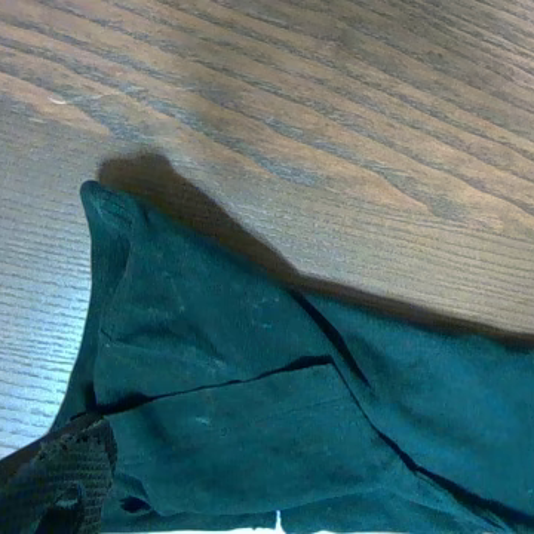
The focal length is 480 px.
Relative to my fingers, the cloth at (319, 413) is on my left.
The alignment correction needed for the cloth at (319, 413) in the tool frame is 10 millimeters left and 99 millimeters down.
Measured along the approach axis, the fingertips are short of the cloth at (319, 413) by 114 millimeters.
